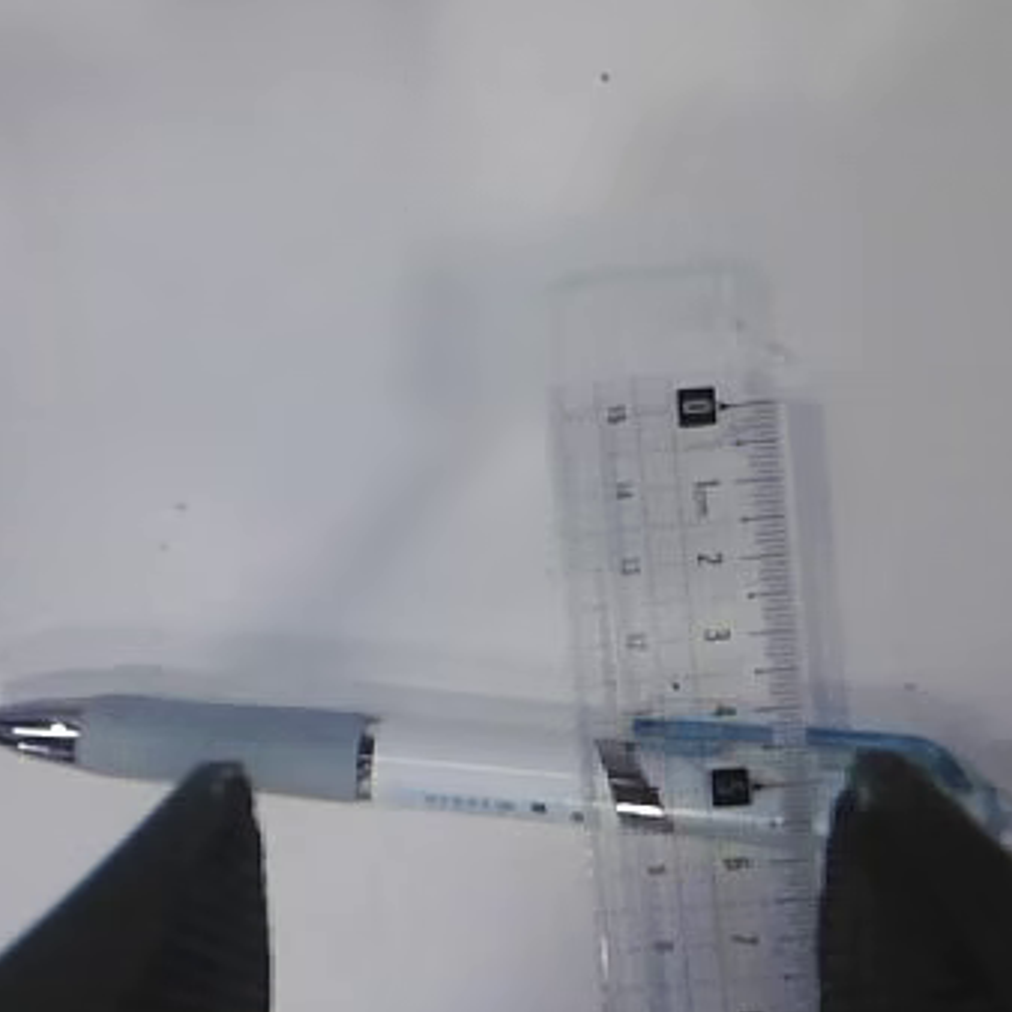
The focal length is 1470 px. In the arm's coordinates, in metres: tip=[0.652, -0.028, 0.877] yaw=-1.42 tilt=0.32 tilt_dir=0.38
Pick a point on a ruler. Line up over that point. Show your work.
Ruler: at (675, 426)
Where the gripper would land: (568, 603)
Error right in the picture ≈ 0.015 m
Error up in the picture ≈ 0.024 m
Picture right, in the arm's axes = (cos(yaw), sin(yaw)) = (cos(-1.42), sin(-1.42)) = (0.150, -0.989)
Picture up, in the arm's axes = (-sin(yaw), cos(yaw)) = (0.989, 0.150)
Move = error right × picture right + error up × picture up = 0.015 × (0.150, -0.989) + 0.024 × (0.989, 0.150) = (0.026, -0.011) m
New position = tip + move = (0.652, -0.028) + (0.026, -0.011) = (0.678, -0.039) m
Length of the move = √(0.026² + (-0.011)²) = 0.028 m
Lined up before the move (within 0.02 m)? 0.028 ≥ 0.02, so no
